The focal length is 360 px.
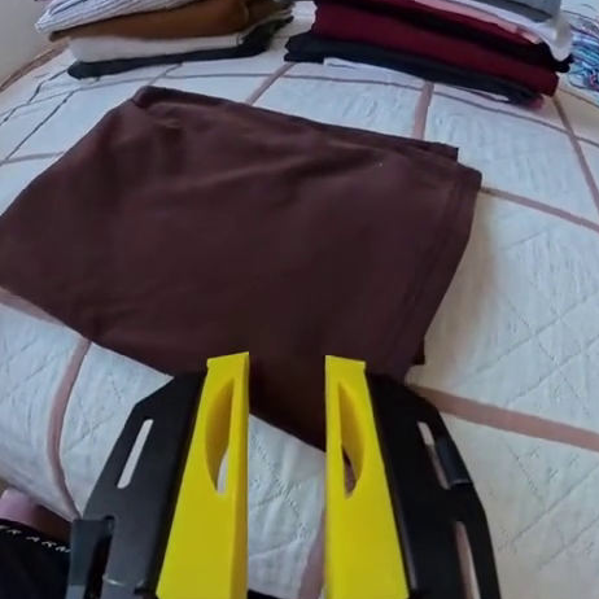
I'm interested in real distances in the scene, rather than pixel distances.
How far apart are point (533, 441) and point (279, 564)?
0.658 ft

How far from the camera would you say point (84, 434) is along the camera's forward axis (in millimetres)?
248

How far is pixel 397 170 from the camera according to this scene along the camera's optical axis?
34.5 centimetres

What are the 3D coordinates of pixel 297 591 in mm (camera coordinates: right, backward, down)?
(0, -197, 198)

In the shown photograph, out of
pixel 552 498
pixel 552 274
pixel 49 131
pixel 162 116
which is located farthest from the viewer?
pixel 49 131

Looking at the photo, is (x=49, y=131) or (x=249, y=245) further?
(x=49, y=131)

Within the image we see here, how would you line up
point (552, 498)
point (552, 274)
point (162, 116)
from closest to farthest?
point (552, 498)
point (552, 274)
point (162, 116)

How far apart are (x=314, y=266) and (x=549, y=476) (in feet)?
0.749

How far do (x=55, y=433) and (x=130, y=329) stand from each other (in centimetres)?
11.4

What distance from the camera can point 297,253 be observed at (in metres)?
0.288

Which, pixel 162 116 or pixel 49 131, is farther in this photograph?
pixel 49 131

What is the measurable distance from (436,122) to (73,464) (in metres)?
0.556

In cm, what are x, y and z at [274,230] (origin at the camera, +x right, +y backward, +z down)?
(-2.0, -30.3, -5.7)

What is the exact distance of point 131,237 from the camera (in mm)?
318

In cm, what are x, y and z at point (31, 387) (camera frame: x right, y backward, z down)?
(-24.3, -27.3, 6.3)

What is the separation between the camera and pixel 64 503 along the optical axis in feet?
0.852

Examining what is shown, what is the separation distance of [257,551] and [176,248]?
0.247 m

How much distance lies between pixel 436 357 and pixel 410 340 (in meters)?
0.028

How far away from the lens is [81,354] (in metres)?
0.280

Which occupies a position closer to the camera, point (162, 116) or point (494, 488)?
point (494, 488)

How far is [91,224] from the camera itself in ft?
1.095

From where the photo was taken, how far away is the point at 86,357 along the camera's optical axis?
27.7cm

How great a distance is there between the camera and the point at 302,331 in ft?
0.828
